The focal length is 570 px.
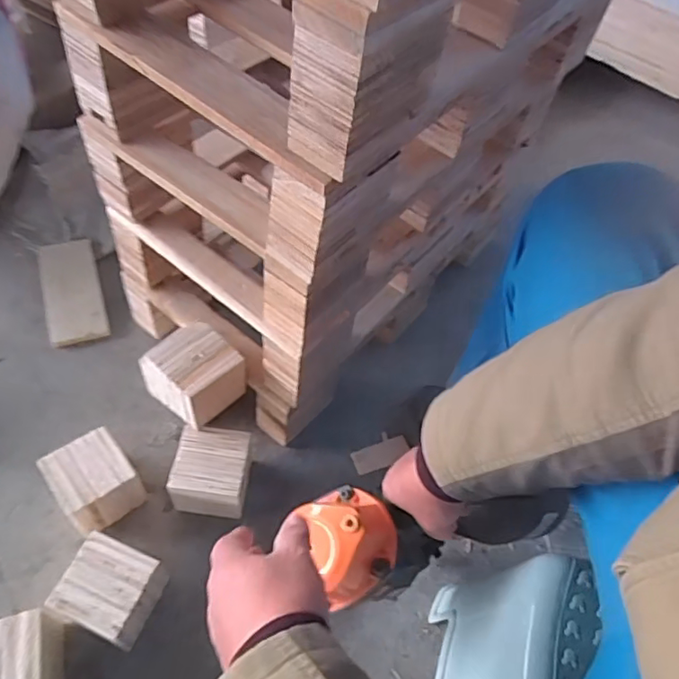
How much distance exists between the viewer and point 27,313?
0.95 meters

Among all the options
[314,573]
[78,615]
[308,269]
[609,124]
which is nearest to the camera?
[314,573]

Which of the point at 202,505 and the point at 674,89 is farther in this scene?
the point at 674,89

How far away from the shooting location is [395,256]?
30.67 inches

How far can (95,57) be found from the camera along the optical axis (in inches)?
22.13

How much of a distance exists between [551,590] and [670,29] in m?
1.29

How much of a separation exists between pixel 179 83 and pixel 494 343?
0.47 metres

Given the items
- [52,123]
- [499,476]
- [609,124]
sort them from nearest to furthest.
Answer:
[499,476]
[52,123]
[609,124]

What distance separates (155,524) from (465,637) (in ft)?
1.43

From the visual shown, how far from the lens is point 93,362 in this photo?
915mm

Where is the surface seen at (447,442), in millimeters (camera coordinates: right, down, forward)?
(93, 88, 484)

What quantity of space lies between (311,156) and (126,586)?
0.53m

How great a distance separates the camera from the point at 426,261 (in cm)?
91.0

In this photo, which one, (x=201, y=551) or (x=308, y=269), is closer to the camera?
(x=308, y=269)

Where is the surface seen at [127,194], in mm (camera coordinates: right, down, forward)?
(-269, -183, 716)

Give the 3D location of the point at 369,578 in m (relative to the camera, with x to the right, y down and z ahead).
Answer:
(0.029, 0.232, 0.548)

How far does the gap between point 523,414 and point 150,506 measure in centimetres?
58.2

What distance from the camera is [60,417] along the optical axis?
0.87 m

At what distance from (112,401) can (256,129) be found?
0.56 metres

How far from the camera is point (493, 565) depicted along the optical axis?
809mm

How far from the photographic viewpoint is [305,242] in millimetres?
528

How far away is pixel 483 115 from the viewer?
673mm

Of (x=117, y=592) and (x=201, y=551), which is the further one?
(x=201, y=551)
